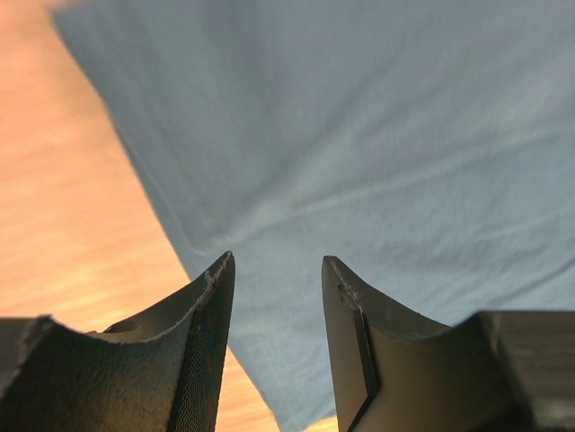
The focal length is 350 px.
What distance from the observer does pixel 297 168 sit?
21.4 cm

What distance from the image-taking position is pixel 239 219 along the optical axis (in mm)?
226

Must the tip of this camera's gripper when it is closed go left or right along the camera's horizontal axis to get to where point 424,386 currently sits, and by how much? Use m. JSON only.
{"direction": "right", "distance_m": 0.023}

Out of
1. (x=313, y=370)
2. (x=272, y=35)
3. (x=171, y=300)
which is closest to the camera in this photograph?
(x=171, y=300)

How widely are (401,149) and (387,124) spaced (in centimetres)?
1.8

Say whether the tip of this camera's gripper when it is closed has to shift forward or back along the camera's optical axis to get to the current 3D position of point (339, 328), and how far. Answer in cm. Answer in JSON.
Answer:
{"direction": "back", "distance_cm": 4.7}

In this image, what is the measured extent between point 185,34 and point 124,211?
111mm

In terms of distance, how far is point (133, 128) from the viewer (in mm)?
200

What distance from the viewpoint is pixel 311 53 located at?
0.620ft

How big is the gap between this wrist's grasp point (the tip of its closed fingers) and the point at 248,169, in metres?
0.082

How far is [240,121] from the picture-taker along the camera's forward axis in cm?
20.1

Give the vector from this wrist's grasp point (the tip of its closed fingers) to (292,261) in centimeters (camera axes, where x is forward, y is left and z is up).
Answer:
(9.2, -0.6, -1.1)

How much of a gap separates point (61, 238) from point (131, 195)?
5.8 cm

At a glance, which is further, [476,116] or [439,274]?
[439,274]

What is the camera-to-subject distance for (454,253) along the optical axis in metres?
0.246

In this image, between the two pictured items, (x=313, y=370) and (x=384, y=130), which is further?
(x=313, y=370)

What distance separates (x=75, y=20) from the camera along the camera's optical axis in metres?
0.177

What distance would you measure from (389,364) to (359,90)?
0.563ft

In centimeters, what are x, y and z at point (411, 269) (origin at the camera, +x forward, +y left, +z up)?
(24.9, -8.7, -3.6)

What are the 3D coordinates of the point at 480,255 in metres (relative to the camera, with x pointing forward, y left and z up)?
(0.248, -0.136, -0.026)

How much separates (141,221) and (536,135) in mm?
252

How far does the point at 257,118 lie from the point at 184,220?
80mm

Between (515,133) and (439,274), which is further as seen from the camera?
(439,274)

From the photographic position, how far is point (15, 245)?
22.6cm

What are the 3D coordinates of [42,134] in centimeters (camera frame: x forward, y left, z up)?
(19.9, 14.0, 4.8)

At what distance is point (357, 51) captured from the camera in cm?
19.0

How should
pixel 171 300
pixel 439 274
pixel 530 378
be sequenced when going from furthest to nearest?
1. pixel 439 274
2. pixel 171 300
3. pixel 530 378
